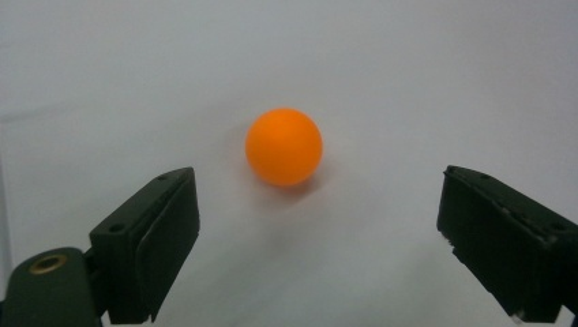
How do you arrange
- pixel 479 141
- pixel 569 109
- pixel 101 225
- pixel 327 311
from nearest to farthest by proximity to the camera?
1. pixel 101 225
2. pixel 327 311
3. pixel 479 141
4. pixel 569 109

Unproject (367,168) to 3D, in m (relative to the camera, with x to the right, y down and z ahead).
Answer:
(0.048, 0.003, 0.176)

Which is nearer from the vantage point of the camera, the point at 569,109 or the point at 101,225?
the point at 101,225

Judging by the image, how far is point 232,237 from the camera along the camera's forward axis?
0.143 meters

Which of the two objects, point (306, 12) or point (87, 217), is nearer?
point (87, 217)

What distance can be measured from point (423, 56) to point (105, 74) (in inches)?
9.30

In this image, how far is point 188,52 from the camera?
0.675 ft

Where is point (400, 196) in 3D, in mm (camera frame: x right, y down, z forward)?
(64, 20, 169)

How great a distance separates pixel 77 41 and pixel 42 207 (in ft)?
0.393

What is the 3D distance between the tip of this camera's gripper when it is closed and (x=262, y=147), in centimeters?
3.8

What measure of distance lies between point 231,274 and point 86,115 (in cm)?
12.4

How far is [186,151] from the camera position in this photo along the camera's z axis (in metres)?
0.165

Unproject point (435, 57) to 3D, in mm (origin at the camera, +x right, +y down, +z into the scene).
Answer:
(123, -87, 244)

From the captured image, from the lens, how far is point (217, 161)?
0.165m

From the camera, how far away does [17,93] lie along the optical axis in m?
0.168

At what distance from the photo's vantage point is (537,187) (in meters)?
0.187

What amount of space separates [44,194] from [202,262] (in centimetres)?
8.5

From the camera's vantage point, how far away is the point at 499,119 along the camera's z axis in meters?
0.216

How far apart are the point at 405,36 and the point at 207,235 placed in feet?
0.757

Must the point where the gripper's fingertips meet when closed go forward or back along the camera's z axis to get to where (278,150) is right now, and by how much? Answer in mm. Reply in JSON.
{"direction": "forward", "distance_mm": 25}

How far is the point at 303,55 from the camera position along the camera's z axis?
221mm

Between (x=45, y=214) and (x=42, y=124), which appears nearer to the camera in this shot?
(x=45, y=214)

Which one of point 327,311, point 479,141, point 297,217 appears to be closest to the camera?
point 327,311

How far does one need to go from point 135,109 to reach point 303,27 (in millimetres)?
145

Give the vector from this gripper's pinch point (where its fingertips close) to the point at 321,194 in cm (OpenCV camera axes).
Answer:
(0.8, 1.1, 5.1)

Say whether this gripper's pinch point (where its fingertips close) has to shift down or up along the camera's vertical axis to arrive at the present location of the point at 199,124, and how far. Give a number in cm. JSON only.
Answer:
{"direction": "up", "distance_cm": 2.9}

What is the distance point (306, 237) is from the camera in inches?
5.86
